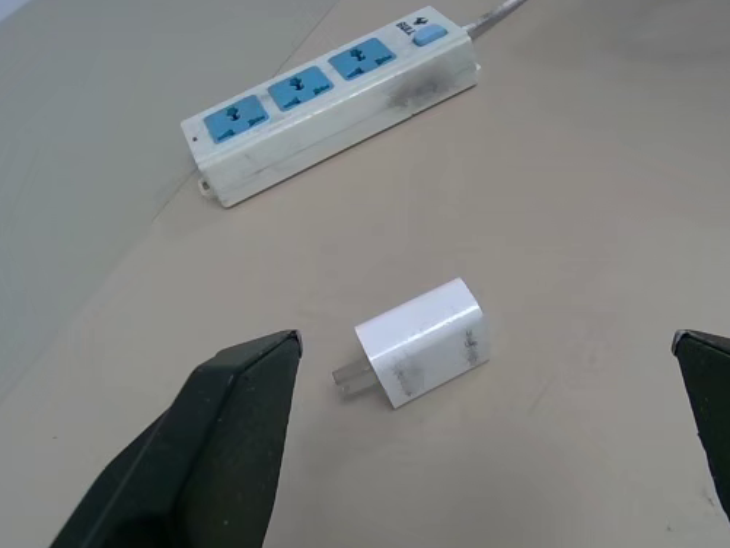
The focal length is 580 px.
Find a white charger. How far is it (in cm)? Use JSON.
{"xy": [424, 343], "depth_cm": 21.3}
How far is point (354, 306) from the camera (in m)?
0.270
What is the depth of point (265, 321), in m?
0.276
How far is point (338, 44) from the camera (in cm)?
40.6
